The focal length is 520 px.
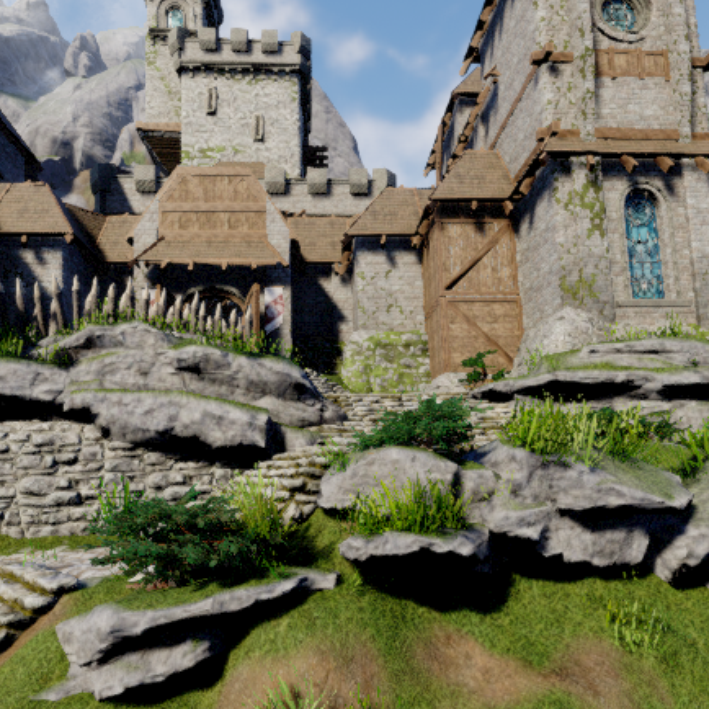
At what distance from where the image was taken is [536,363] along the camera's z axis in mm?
16128

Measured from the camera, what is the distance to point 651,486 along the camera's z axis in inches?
292

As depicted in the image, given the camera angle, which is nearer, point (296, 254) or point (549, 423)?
point (549, 423)

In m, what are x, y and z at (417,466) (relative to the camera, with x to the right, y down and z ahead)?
(0.88, 1.57, 7.12)

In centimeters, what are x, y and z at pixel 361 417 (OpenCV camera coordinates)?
(23, 190, 1524)

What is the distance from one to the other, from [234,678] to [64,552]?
22.0 ft

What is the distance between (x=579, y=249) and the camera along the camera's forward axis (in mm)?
16955

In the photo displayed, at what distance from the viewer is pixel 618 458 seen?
8094 mm

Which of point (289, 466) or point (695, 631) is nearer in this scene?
point (695, 631)

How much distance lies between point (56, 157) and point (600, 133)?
86016mm

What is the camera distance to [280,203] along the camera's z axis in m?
39.0

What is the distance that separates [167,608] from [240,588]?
0.86 meters

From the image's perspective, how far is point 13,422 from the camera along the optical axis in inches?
500

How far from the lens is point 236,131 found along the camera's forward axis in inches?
1812

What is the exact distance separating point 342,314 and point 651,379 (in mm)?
14428

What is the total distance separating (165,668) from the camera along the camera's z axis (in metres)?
5.76

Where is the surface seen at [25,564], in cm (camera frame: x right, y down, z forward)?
(-583, 375, 903)

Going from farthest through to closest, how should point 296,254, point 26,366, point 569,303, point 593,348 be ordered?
point 296,254 > point 569,303 > point 593,348 > point 26,366

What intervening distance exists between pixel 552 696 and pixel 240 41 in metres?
52.1

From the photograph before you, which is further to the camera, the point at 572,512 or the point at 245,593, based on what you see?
the point at 572,512

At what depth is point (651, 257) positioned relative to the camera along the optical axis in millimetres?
17636

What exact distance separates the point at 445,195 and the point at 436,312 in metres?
4.31

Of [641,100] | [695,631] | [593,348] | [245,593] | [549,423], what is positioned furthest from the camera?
[641,100]
